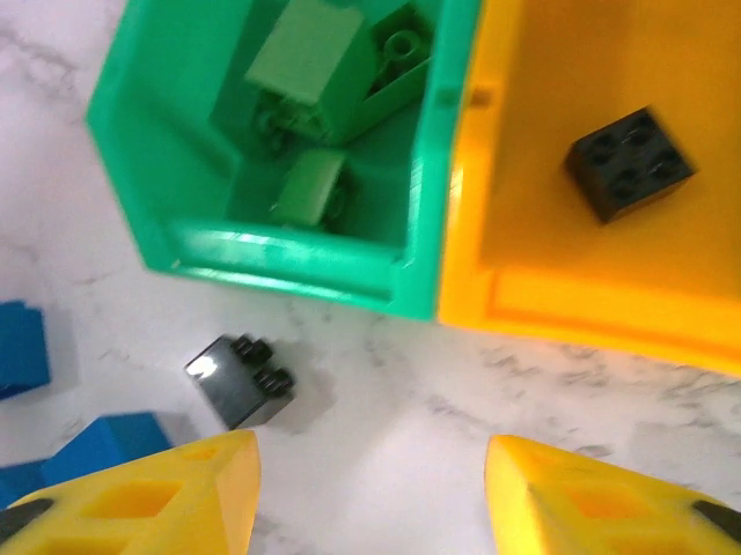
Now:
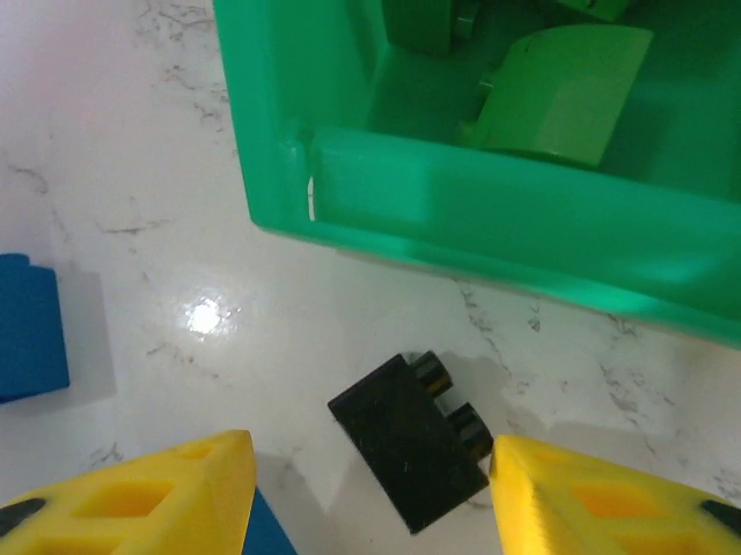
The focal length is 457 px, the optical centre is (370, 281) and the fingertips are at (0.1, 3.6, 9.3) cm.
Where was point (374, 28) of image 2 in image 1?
[223, 151]
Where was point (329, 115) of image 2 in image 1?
[180, 206]
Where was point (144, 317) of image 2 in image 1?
[97, 334]
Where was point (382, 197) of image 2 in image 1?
[208, 250]
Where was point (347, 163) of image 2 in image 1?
[190, 234]
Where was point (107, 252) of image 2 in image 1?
[74, 296]
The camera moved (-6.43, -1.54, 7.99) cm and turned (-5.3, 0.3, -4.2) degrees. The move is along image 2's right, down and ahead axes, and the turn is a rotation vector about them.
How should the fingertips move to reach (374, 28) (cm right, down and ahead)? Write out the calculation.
Same point in image 1: (223, 151)
Lens distortion: small
Corrected for the turn = (223, 151) rotated by (5.3, -0.3, 4.2) degrees = (227, 93)
Shift in x = 227 - 374 = -147 px
Pixels from centre = 227 - 370 = -143 px
Depth = (focal length × move right - pixels from centre × move ahead) / shift = (457 × (-6.43) - (-143) × 7.99) / (-147) = (-2938.51 - (-1142.57)) / (-147) = -1795.94 / (-147) = 12.2 cm
Right of the camera = (x - centre x) × depth / focal length = (374 - 370) × 12.2 / 457 = 0.1 cm
Down from the camera = (y - centre y) × depth / focal length = (28 - 281) × 12.2 / 457 = -6.8 cm
Offset = (right, down, depth) - fingertips = (0.1, -6.8, 12.2) - (0.1, 3.6, 9.3) = (0.0, -10.4, 2.9) cm
Would closing now pinch that exact spot? no
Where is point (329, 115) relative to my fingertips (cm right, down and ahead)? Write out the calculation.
Same point in image 1: (180, 206)
Lens distortion: small
Corrected for the turn = (180, 206) rotated by (5.3, -0.3, 4.2) degrees = (181, 147)
Shift in x = 181 - 329 = -148 px
Pixels from centre = 181 - 370 = -189 px
Depth = (focal length × move right - pixels from centre × move ahead) / shift = (457 × (-6.43) - (-189) × 7.99) / (-148) = (-2938.51 - (-1510.11)) / (-148) = -1428.4 / (-148) = 9.7 cm
Right of the camera = (x - centre x) × depth / focal length = (329 - 370) × 9.7 / 457 = -0.9 cm
Down from the camera = (y - centre y) × depth / focal length = (115 - 281) × 9.7 / 457 = -3.5 cm
Offset = (right, down, depth) - fingertips = (-0.9, -3.5, 9.7) - (0.1, 3.6, 9.3) = (-1.0, -7.1, 0.4) cm
Would closing now pinch that exact spot? no
